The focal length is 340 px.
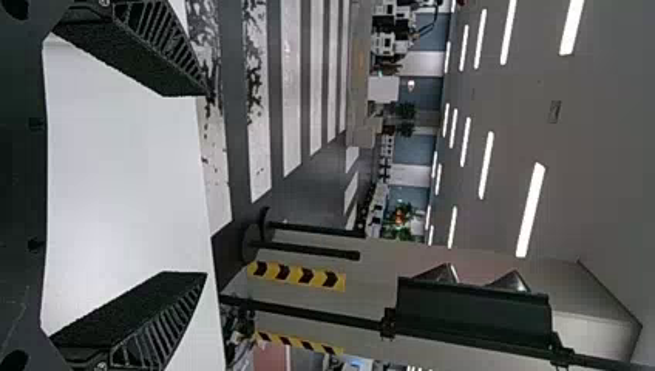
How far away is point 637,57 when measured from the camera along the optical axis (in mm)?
2357

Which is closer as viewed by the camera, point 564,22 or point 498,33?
point 564,22

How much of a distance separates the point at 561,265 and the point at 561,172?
100.8 centimetres

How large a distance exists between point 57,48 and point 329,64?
4.660 m

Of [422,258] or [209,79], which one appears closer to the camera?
[209,79]

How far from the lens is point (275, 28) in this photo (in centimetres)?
280.6

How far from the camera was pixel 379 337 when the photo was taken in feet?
8.497

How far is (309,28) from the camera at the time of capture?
12.168 feet

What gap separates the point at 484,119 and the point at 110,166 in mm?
7240

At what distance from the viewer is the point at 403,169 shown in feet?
51.369

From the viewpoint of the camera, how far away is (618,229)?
7.811 feet

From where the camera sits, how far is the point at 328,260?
2840 millimetres

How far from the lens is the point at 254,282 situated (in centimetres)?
275.0

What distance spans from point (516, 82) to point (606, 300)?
3588 millimetres

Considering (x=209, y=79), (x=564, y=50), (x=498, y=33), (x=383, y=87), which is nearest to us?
(x=209, y=79)

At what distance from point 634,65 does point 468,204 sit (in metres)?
5.168

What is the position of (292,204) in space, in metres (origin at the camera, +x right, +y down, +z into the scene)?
(-0.387, 0.231, 3.722)

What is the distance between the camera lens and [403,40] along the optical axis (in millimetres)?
9123

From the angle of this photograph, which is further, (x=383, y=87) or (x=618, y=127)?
(x=383, y=87)

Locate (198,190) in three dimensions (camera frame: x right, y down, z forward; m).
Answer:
(-0.253, 0.014, 0.656)

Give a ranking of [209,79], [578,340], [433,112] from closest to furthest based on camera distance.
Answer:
[209,79]
[578,340]
[433,112]

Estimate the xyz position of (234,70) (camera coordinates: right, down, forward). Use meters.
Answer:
(-0.621, -0.755, 2.217)

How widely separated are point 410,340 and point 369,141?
15.518ft
